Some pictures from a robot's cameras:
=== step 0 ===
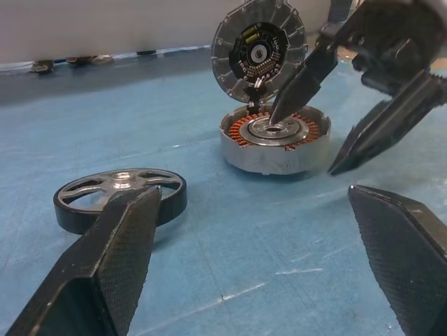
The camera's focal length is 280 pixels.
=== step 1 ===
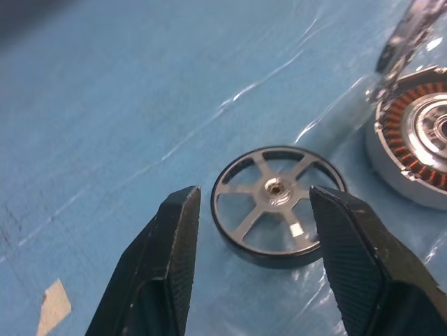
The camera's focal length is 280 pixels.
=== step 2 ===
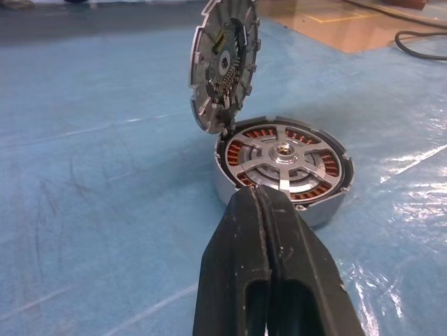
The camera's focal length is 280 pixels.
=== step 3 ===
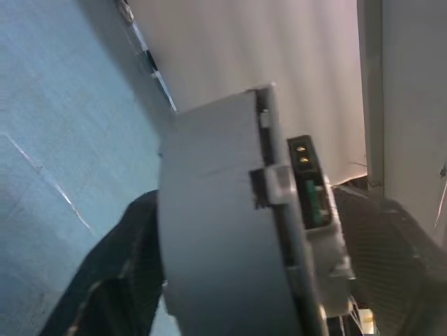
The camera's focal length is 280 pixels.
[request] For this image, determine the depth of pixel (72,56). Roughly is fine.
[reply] 29cm
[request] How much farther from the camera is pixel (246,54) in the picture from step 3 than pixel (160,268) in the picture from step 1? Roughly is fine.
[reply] 58cm
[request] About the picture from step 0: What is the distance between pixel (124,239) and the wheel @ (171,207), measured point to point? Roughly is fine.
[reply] 10cm
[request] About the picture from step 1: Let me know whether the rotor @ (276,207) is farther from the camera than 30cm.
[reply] no
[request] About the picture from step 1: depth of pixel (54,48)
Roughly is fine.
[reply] 31cm
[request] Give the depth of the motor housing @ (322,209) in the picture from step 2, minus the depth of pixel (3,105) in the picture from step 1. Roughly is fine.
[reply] -11cm
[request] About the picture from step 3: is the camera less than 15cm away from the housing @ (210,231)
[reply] yes
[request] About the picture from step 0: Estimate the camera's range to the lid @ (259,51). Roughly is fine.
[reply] 25cm
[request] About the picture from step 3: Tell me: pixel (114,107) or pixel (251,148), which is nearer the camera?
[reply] pixel (251,148)
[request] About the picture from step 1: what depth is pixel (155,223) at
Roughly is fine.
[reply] 8cm
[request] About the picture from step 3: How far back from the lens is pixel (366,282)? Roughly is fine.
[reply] 8cm
